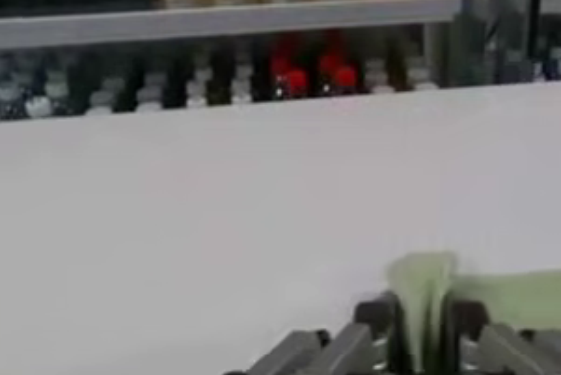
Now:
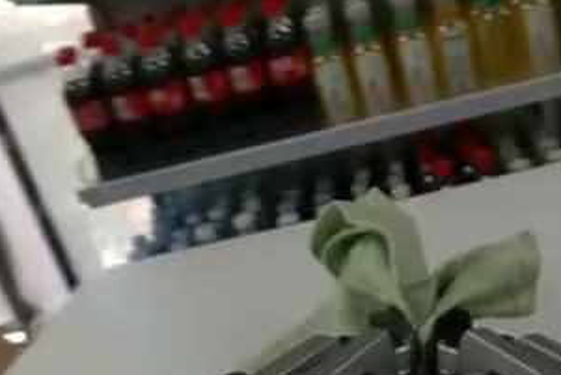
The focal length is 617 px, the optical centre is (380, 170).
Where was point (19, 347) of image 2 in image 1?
out of view
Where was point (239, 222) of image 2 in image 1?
[34, 108]
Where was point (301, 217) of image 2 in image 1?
[114, 110]
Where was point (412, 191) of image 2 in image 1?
[257, 103]
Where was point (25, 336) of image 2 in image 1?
out of view
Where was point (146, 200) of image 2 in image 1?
out of view
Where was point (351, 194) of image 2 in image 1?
[184, 93]
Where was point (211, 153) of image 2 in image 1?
out of view
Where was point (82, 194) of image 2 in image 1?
out of view
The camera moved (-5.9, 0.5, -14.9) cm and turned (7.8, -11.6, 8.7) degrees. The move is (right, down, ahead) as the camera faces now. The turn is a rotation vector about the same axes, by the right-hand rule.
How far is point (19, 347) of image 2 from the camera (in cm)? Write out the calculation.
Match in image 1: out of view, so can't triangulate
Depth by eye ~ 189.5 cm
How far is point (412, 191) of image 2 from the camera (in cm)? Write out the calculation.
Match in image 1: (257, 103)
Lens distortion: small
Without the rotation = (257, 103) rotated by (-7.8, 11.6, -8.7) degrees = (381, 197)
Disparity in x = 381 - 412 = -31 px
Pixels from centre = 381 - 380 = 1 px
Depth = (focal length * move right - pixels from centre * move ahead) / disparity = (617 * (-5.9) - 1 * (-14.9)) / (-31) = (-3640.3 - (-14.9)) / (-31) = -3625.4 / (-31) = 116.9 cm
